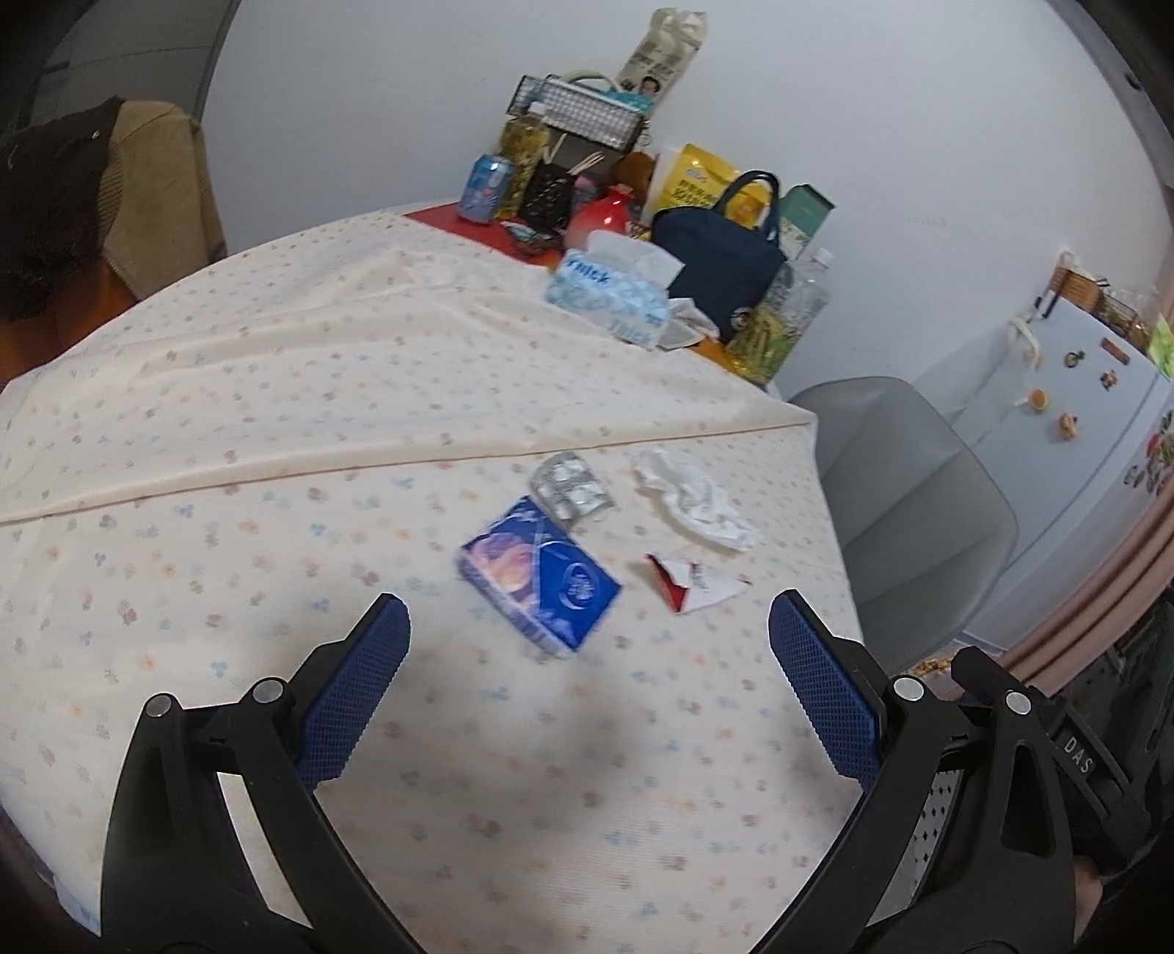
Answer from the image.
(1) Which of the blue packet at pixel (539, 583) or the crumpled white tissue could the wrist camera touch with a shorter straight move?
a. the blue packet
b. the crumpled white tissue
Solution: a. the blue packet
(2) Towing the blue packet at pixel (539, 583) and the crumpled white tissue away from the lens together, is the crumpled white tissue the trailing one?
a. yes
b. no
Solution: b. no
